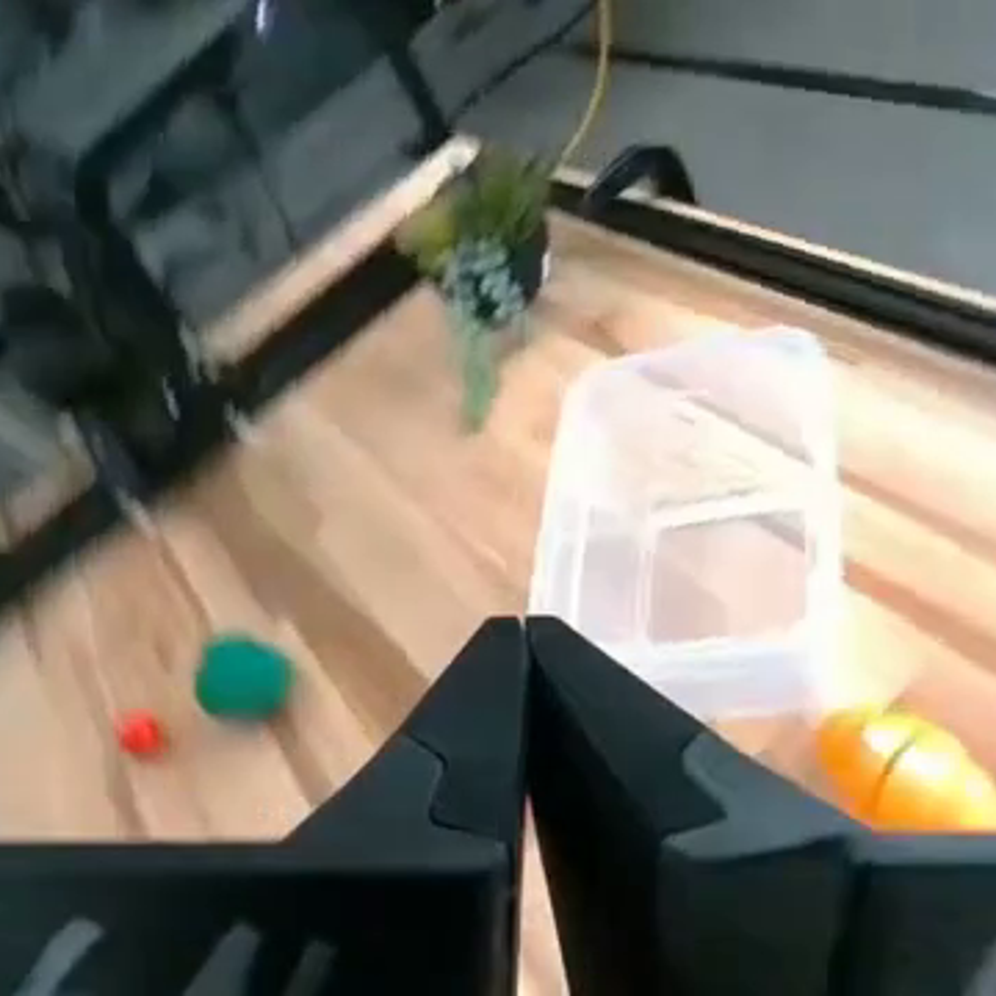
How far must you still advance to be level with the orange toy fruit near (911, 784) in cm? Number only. 16.5
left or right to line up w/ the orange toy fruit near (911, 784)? right
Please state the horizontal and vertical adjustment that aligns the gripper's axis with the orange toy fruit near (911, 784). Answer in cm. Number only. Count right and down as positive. (15.3, 14.9)
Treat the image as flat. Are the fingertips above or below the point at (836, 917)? above
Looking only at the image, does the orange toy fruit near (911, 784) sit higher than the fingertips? no
